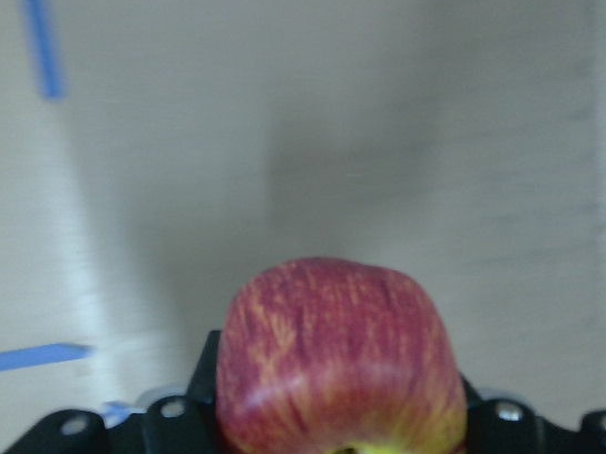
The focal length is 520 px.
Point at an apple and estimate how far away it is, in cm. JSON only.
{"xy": [336, 365], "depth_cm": 10.4}
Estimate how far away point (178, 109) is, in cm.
21.6
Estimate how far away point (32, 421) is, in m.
0.24
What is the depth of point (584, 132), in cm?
21.6
